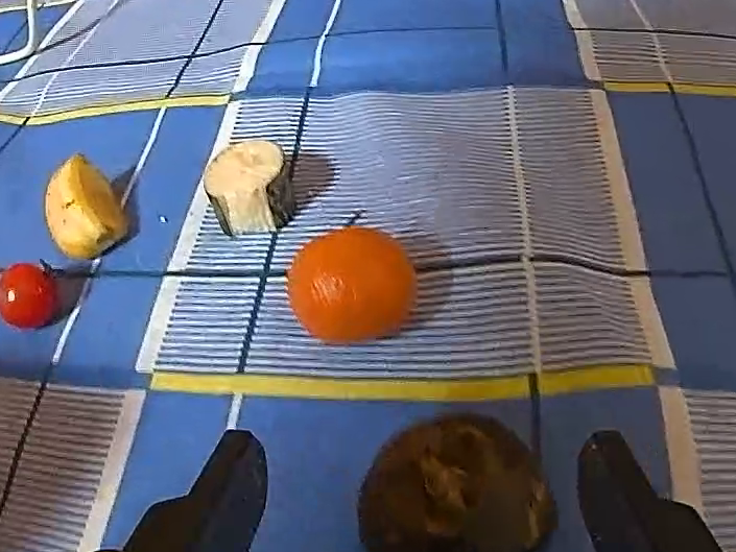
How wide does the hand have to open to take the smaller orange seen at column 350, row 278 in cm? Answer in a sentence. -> Side to side, the width of the smaller orange seen at column 350, row 278 is about 4 centimeters.
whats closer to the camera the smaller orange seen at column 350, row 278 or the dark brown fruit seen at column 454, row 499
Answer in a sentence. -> In this photo, of the smaller orange seen at column 350, row 278 and the dark brown fruit seen at column 454, row 499, the one closer to the camera is the dark brown fruit.
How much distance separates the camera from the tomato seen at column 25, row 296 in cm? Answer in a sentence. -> The camera's distance to the tomato seen at column 25, row 296 comes out to 21 centimeters.
